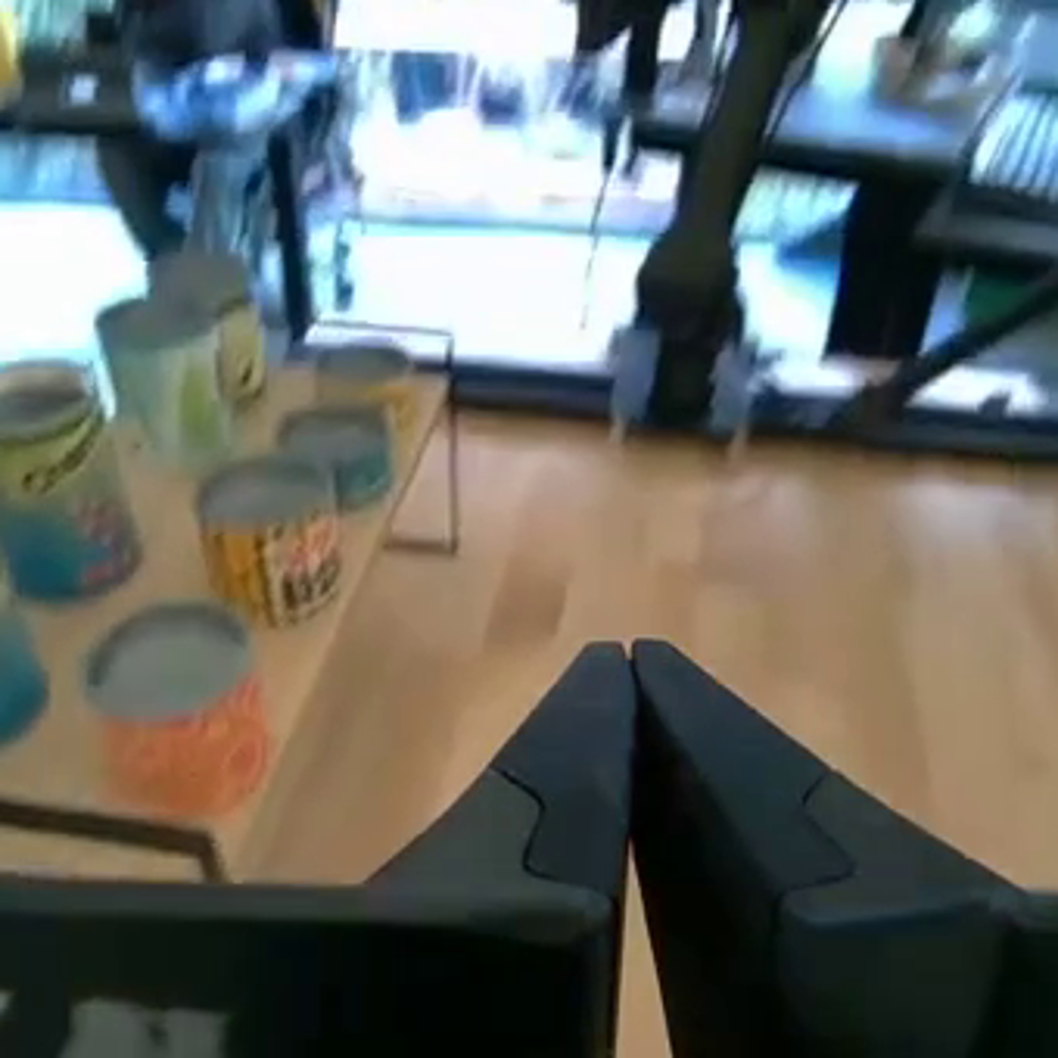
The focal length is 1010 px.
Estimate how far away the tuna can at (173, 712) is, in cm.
34.3
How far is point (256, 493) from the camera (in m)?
0.47
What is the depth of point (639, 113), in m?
1.25
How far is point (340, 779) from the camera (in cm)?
58.3
